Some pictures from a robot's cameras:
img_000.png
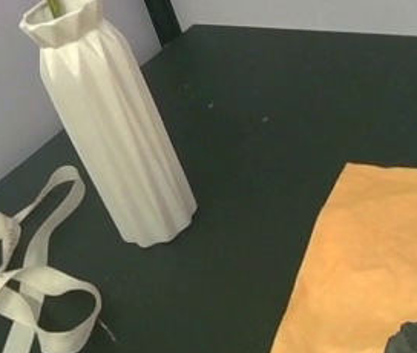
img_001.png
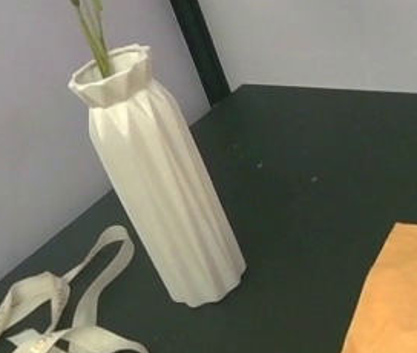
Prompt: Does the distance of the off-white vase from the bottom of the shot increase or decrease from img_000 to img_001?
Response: decrease

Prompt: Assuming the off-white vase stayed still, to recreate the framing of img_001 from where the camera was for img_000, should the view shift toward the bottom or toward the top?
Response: toward the top

